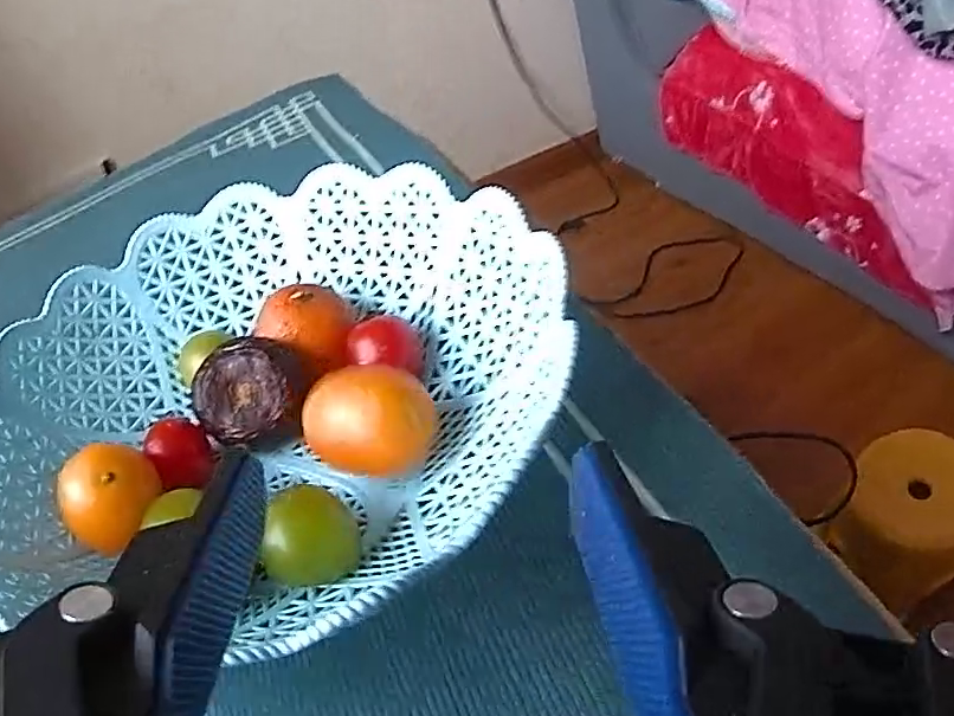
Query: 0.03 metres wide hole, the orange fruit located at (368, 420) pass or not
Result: Nope
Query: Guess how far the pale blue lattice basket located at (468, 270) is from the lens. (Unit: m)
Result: 0.259 metres
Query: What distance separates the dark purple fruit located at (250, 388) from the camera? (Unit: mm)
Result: 241 millimetres
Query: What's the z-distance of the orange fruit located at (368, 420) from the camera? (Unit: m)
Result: 0.208 metres
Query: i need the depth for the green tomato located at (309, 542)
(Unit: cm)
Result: 18.9 centimetres
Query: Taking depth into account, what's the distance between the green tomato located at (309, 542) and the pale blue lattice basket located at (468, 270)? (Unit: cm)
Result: 11.3 centimetres
